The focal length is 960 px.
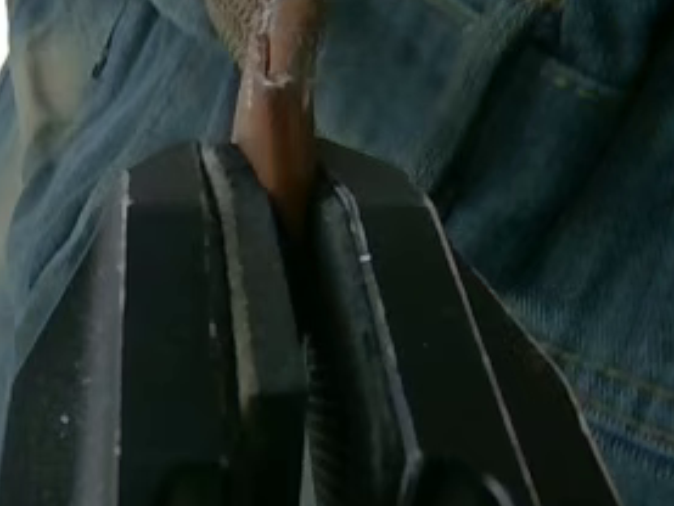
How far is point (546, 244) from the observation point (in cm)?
17.2

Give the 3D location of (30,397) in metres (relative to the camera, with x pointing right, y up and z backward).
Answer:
(-0.021, -0.010, -0.063)

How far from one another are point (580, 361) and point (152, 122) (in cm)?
18.8

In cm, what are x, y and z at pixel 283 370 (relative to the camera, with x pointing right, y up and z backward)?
(-0.4, -0.8, -6.5)

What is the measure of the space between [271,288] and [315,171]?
0.01 metres

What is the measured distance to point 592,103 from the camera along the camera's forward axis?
165 mm

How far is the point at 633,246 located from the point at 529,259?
0.02 m

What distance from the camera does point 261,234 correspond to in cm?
7.5

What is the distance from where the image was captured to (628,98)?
0.539 ft

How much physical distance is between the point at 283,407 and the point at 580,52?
119mm

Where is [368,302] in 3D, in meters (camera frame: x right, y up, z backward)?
(0.002, -0.003, -0.069)

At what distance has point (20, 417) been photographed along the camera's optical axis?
0.06 meters

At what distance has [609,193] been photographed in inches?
6.46

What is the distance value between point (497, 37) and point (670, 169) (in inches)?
1.48

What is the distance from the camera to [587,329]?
16.0 centimetres

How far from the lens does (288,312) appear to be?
0.226 ft

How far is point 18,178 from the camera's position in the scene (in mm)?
451
